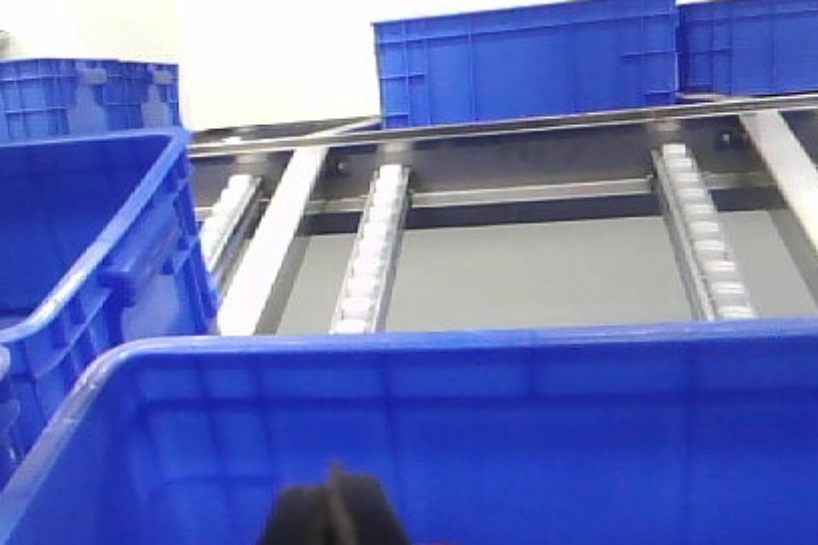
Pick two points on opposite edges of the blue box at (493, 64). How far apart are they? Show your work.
Real size ≈ 40.2 cm
Edge pixels: (378, 75), (676, 47)
Size in the image = √((676 - 378)² + (75 - 47)²) = 299 px
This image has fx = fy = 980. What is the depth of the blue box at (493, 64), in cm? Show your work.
Distance = focal length · real size / size in the image = 980 · 40.2 / 299 = 131.8 cm
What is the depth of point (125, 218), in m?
0.635
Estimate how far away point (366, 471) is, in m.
0.494
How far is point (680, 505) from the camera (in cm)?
47.3
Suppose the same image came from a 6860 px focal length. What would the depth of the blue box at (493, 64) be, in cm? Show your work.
Distance = focal length · real size / size in the image = 6860 · 40.2 / 299 = 922.3 cm
